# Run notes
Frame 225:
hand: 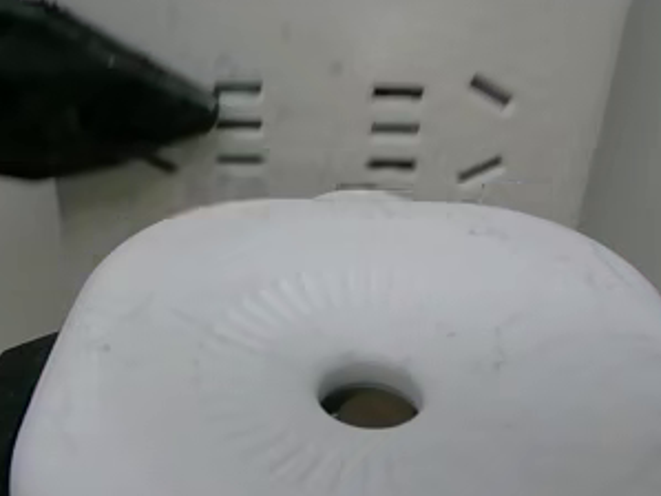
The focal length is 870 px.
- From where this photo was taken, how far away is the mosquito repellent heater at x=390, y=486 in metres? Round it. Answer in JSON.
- {"estimate_m": 0.06}
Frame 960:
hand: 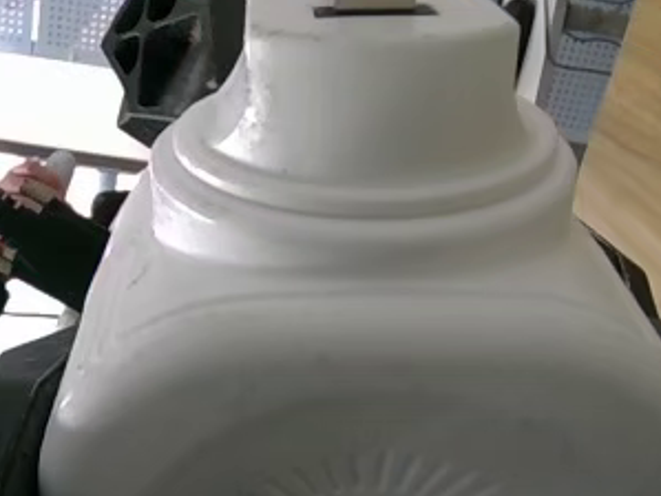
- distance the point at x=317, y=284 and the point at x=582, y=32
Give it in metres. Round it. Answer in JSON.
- {"estimate_m": 0.91}
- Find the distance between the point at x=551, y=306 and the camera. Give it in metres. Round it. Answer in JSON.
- {"estimate_m": 0.07}
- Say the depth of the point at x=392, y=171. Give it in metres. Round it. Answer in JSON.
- {"estimate_m": 0.07}
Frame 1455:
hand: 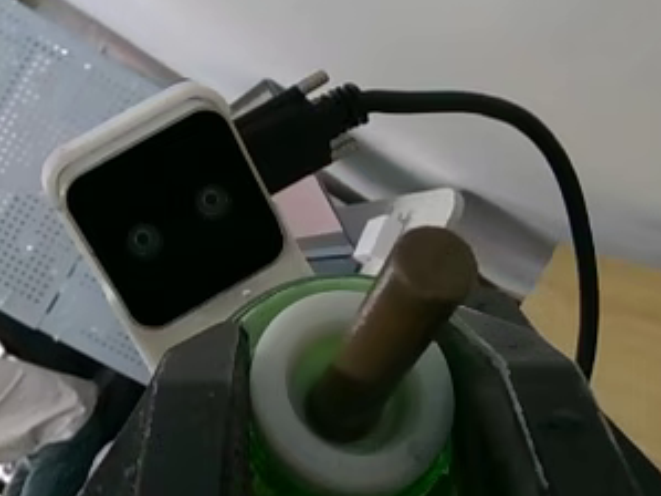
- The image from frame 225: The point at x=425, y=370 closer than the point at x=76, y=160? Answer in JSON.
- {"estimate": true}
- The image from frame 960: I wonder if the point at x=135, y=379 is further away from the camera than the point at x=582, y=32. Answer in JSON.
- {"estimate": false}
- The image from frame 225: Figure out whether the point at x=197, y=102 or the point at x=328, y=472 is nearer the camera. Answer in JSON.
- {"estimate": "point at x=328, y=472"}
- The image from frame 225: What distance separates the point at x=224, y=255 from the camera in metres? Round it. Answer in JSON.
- {"estimate_m": 0.08}
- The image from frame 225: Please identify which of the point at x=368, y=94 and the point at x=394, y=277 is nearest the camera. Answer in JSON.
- {"estimate": "point at x=394, y=277"}
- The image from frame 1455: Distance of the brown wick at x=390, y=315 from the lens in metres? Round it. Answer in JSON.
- {"estimate_m": 0.07}
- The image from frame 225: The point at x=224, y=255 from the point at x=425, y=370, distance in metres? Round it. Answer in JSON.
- {"estimate_m": 0.02}
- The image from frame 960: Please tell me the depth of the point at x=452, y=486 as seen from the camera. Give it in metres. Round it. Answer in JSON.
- {"estimate_m": 0.07}
